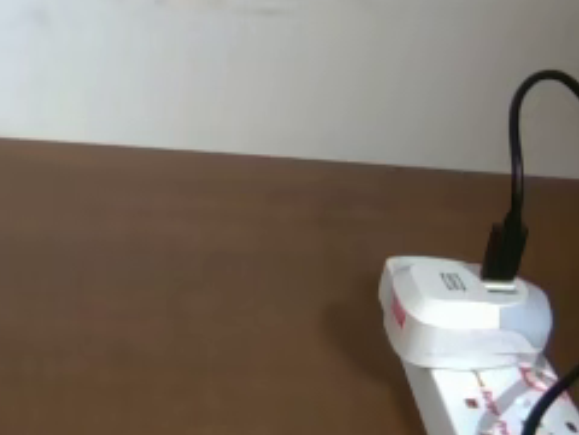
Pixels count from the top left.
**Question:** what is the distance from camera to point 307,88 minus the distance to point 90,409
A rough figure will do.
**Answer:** 11 in

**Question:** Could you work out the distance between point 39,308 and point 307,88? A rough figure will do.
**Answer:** 12 in

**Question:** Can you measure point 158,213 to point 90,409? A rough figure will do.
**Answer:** 8 in

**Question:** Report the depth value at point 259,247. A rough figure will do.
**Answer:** 20 in

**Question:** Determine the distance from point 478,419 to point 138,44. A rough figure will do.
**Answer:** 15 in

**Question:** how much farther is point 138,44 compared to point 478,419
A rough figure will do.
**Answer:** 9 in

